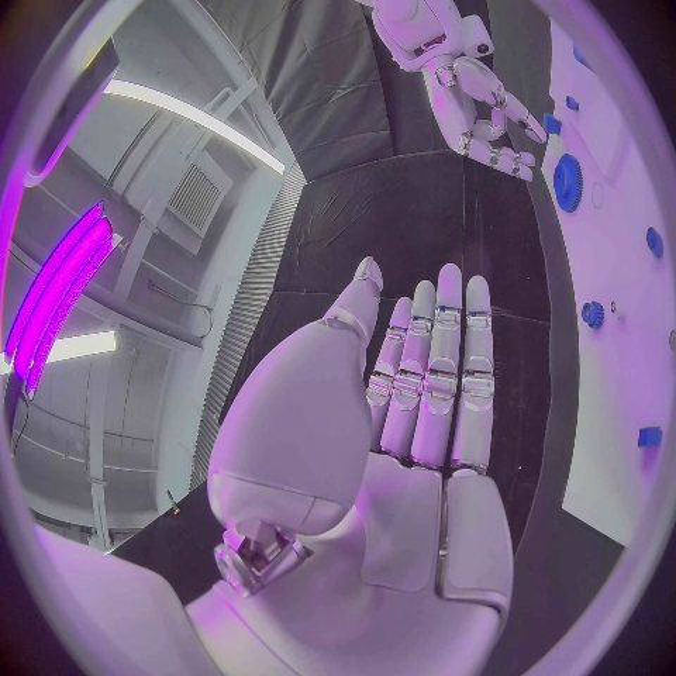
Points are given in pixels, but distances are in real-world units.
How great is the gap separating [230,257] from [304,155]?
3.679ft

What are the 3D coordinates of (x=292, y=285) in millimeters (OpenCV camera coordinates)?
(-288, -256, 1103)

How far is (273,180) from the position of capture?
1.81 meters

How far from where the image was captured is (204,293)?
1.77 m

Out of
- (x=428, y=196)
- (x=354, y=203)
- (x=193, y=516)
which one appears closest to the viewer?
(x=193, y=516)

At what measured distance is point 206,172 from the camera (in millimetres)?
1549

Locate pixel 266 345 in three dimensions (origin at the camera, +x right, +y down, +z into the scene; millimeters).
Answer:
(-424, 32, 1052)

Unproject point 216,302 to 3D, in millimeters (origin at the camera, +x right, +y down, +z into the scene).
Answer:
(-1197, -282, 1608)

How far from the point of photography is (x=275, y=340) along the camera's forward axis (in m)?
1.02

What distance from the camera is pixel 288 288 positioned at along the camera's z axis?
3.655 feet

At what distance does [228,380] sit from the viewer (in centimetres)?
119.9

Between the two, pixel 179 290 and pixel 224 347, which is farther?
pixel 179 290

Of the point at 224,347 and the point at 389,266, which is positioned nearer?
the point at 389,266

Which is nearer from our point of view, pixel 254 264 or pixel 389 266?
pixel 389 266

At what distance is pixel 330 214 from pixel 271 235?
0.62 metres

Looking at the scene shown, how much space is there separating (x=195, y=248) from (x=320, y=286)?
6.151 feet

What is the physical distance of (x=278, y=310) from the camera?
109.9cm

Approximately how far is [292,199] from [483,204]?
141.9 cm

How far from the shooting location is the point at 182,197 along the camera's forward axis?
1.40 meters

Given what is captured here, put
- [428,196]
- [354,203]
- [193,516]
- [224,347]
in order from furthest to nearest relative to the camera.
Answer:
[224,347] > [354,203] > [428,196] > [193,516]

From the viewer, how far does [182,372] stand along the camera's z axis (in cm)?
152.8

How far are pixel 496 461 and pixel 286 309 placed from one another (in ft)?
3.61

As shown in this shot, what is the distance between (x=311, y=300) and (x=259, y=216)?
4.214 feet
